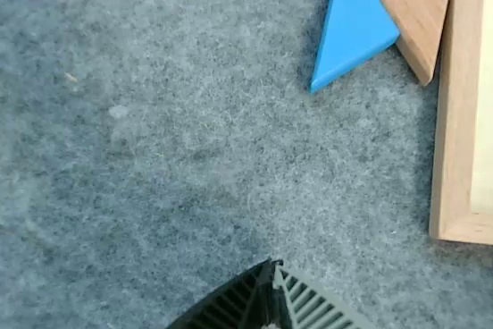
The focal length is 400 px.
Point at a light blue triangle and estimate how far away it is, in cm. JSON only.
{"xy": [360, 29], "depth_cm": 13.0}
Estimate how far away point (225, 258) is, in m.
0.134
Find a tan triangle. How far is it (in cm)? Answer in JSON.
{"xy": [420, 18], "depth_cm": 13.1}
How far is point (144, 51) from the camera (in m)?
0.136
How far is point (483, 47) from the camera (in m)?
0.136
